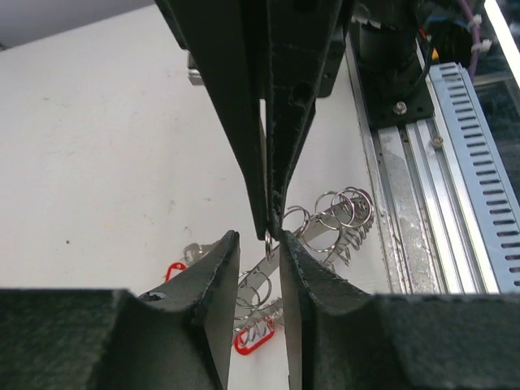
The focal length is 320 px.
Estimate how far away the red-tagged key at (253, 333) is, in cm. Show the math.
Actual size ≈ 1.8 cm
Edge pixels: (250, 328), (259, 345)
Apparent size = √((259 - 250)² + (345 - 328)²) = 19 px
Depth = focal length · actual size / apparent size = 320 · 1.8 / 19 = 30.3 cm
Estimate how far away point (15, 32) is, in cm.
67.1
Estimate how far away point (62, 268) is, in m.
0.401
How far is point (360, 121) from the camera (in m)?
0.376
